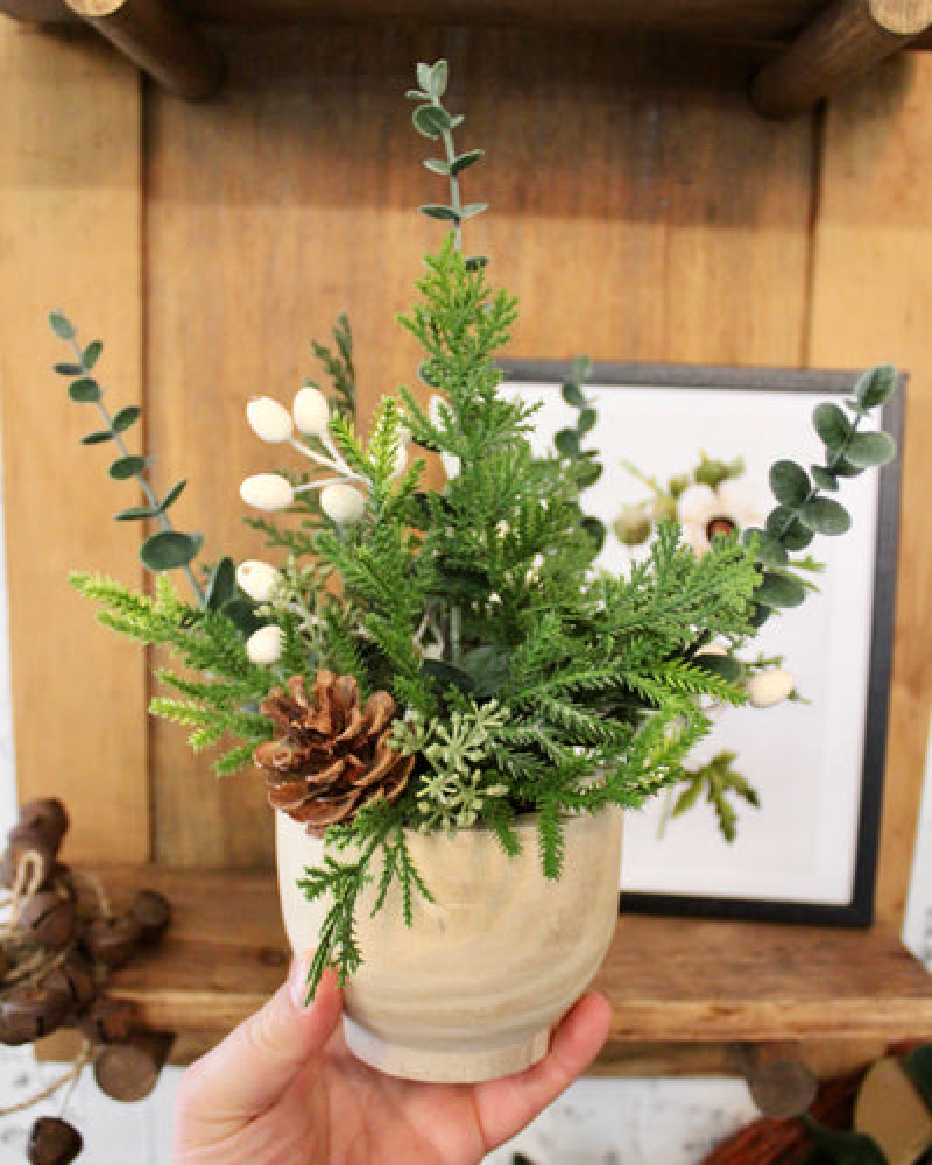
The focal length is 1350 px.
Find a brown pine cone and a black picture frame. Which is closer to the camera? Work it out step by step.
Brown pine cone: pixel (329, 751), depth ≈ 33.3 cm
Black picture frame: pixel (874, 562), depth ≈ 54.0 cm
Depths: 33.3 < 54.0
Answer: brown pine cone
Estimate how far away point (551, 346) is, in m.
0.552
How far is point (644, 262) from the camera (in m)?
0.551
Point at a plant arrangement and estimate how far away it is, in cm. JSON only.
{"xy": [450, 592], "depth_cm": 37.6}
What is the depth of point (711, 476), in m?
0.531
